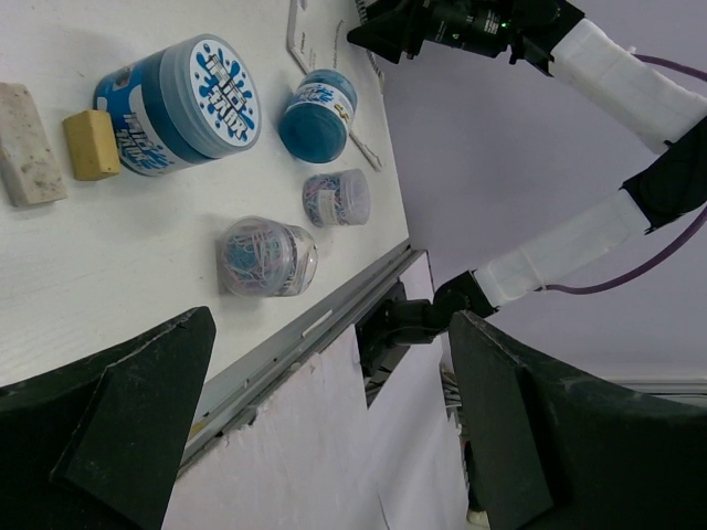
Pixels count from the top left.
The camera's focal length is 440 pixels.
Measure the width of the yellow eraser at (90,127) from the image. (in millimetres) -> about 24 millimetres
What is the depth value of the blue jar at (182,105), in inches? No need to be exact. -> about 9 inches
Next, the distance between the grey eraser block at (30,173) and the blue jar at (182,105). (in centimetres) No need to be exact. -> about 8 centimetres
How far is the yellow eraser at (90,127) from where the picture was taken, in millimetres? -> about 218 millimetres
